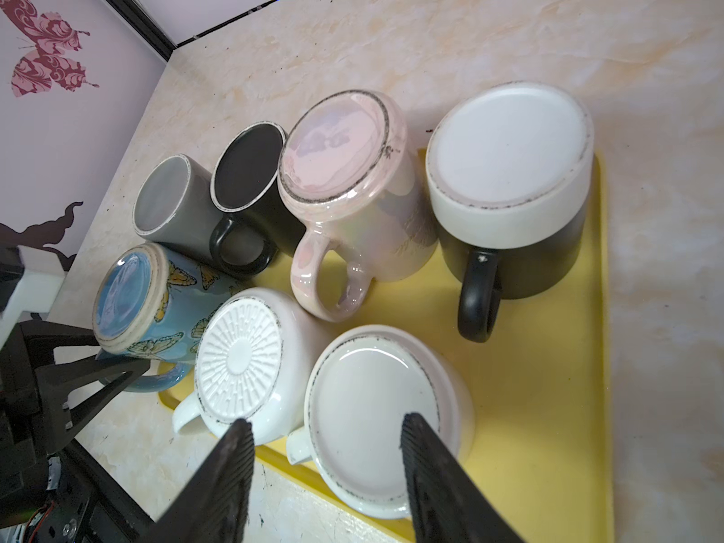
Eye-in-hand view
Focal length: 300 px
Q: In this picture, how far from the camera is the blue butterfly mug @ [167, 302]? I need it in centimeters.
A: 21.1 centimeters from the camera.
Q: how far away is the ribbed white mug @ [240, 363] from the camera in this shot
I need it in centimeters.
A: 18.9 centimeters or so.
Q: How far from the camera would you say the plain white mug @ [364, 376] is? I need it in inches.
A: I'd estimate 6.4 inches.
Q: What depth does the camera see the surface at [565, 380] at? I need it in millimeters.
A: Maybe 199 millimeters.
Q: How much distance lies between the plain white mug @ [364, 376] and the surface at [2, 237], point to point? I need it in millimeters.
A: That's roughly 731 millimeters.
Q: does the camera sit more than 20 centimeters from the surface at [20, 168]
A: yes
